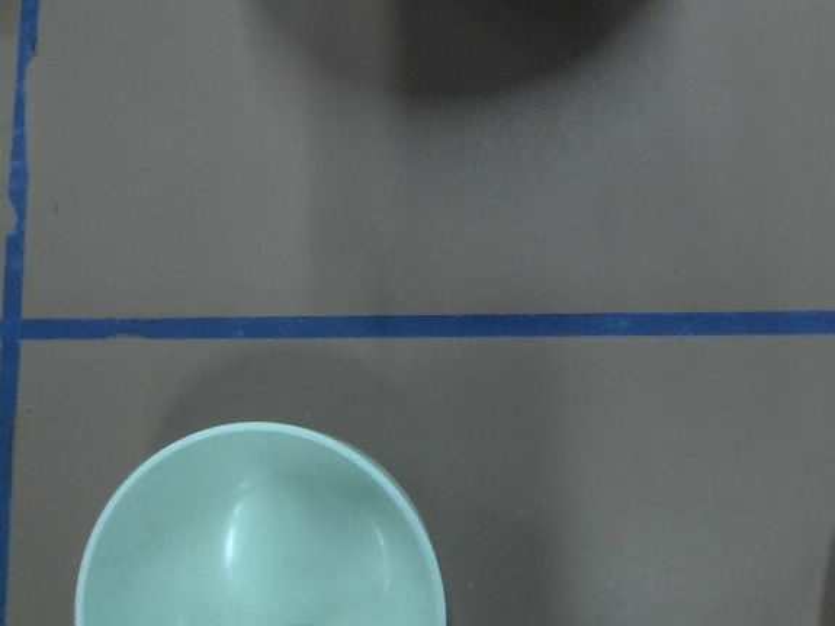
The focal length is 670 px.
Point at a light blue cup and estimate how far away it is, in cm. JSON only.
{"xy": [253, 523], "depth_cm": 29.0}
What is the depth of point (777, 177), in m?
0.287
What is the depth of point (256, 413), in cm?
30.1
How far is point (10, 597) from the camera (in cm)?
30.4
